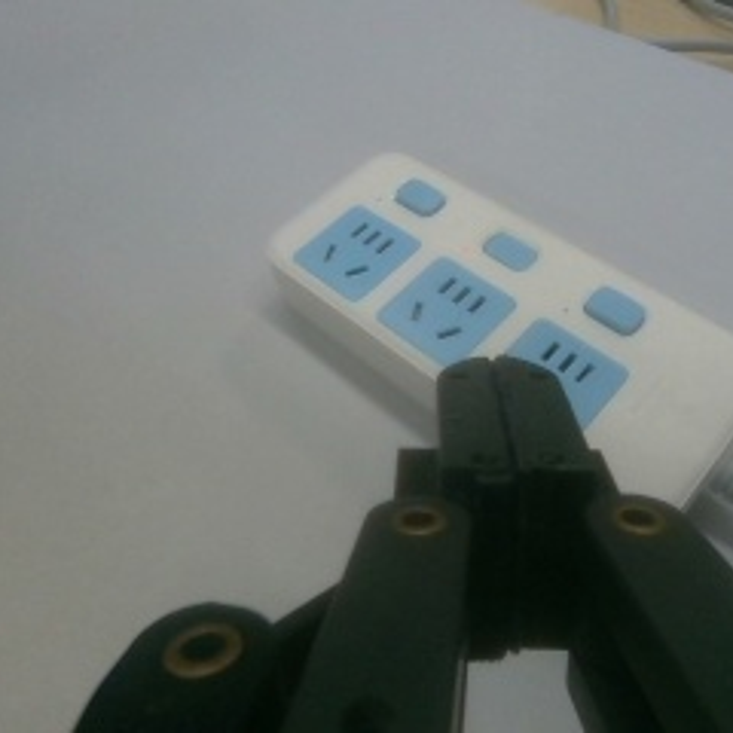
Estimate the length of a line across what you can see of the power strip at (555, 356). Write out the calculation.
Real size ≈ 16.4 cm
Edge pixels: (301, 214), (725, 451)
Size in pixels = √((725 - 301)² + (451 - 214)²) = 486 px
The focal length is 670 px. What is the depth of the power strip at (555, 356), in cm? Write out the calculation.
Distance = focal length · real size / size in pixels = 670 · 16.4 / 486 = 22.6 cm
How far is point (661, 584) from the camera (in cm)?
6.2
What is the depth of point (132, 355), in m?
0.247
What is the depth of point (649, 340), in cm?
20.3
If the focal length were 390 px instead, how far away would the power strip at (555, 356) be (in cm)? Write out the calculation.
Distance = focal length · real size / size in pixels = 390 · 16.4 / 486 = 13.2 cm
